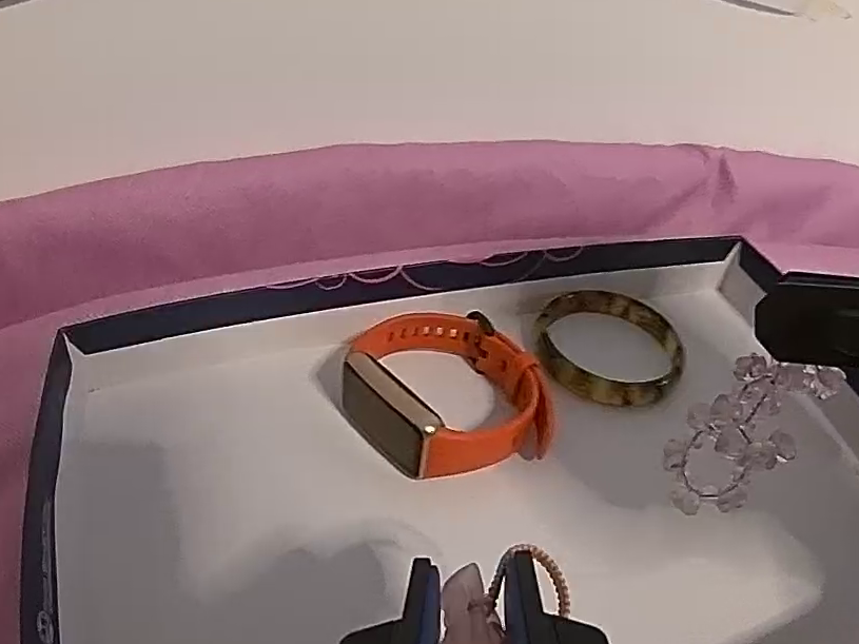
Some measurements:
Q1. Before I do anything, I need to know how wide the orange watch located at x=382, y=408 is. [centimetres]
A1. I'd say 6.7 cm.

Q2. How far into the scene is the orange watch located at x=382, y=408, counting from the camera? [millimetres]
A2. The camera is 195 mm from the orange watch located at x=382, y=408.

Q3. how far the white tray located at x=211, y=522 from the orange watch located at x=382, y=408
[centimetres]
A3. That's roughly 6.3 cm.

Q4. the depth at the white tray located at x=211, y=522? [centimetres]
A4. 18.1 cm, roughly.

